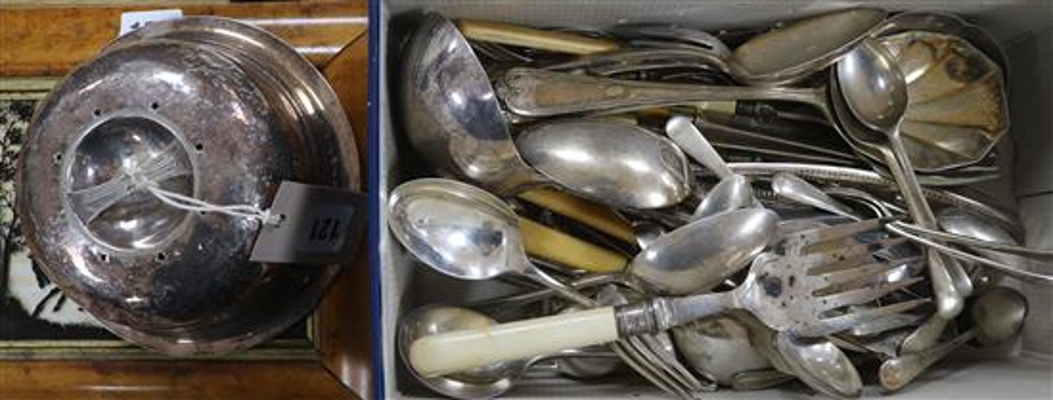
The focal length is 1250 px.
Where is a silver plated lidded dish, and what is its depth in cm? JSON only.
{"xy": [196, 152], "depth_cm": 57.3}
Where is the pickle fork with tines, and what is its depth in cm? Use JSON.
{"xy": [766, 291], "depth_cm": 56.6}
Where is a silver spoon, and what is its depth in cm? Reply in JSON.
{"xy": [885, 117], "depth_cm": 60.6}
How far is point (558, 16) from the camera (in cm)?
60.8
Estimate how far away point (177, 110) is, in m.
0.58
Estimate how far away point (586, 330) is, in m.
0.55
